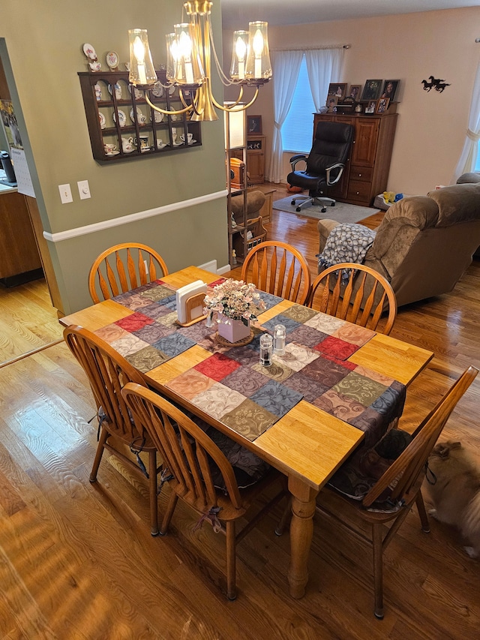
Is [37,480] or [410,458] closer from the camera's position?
[410,458]

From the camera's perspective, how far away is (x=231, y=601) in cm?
165

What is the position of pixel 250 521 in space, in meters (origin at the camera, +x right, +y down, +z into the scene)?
(0.04, 0.78, 1.67)

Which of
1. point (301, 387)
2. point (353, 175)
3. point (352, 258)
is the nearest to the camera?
point (301, 387)

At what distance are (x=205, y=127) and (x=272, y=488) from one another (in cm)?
285

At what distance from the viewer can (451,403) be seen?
131cm

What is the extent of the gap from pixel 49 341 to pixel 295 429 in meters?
2.43

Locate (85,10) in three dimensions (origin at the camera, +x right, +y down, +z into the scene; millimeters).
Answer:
(-933, -1876, 2617)

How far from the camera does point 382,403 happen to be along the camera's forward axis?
1533mm

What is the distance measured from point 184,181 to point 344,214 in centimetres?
319

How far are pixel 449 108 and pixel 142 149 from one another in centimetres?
466

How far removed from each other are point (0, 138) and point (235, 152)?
9.87 feet

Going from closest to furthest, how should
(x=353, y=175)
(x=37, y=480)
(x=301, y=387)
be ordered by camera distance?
(x=301, y=387) → (x=37, y=480) → (x=353, y=175)

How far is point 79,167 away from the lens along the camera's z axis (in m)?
2.89

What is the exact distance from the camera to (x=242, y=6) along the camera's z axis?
189 inches

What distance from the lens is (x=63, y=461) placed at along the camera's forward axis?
2.25m

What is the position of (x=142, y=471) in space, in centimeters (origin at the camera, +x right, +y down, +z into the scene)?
(-42, 65, 186)

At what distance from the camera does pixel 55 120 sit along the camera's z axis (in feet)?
8.80

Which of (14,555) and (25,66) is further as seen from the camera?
(25,66)

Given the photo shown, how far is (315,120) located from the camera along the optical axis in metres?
6.58

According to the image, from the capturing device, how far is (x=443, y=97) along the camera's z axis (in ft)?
18.9

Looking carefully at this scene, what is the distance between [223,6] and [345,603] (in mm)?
5560
